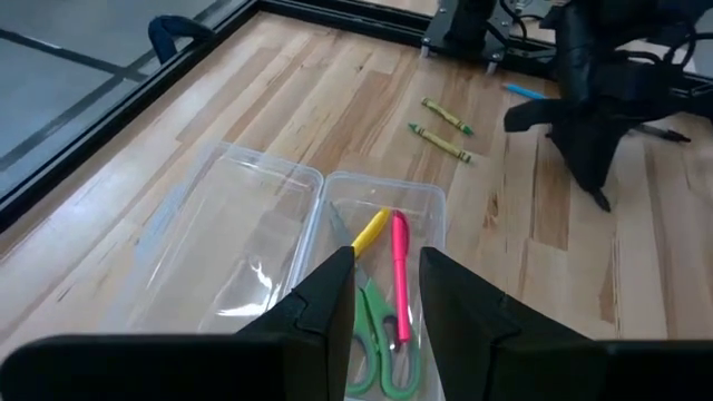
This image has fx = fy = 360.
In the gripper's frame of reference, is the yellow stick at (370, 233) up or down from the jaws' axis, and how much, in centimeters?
10 centimetres down.
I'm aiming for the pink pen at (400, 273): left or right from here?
Right.
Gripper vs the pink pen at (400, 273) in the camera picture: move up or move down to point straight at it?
Down.
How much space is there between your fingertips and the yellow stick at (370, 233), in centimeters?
27 centimetres.
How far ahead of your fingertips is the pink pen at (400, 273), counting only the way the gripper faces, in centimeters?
22 centimetres.
